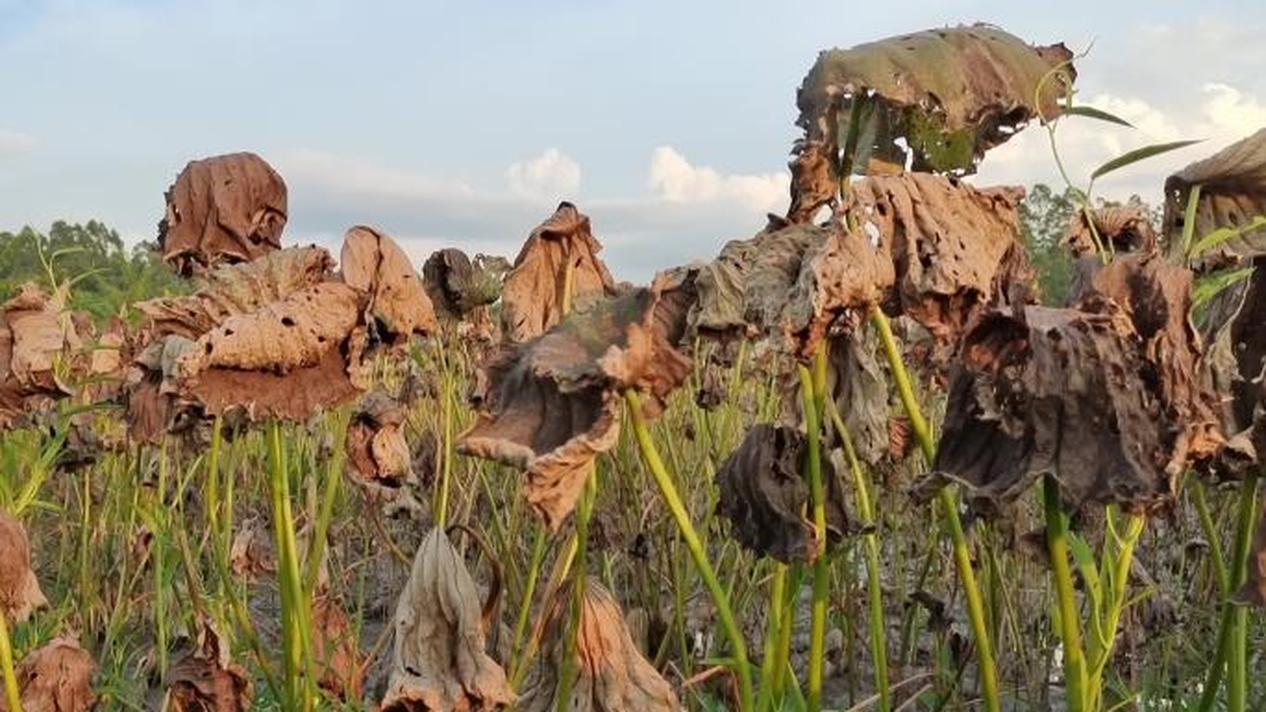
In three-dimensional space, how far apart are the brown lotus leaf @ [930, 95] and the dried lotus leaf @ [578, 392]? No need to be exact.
About 0.6 m, straight-line.
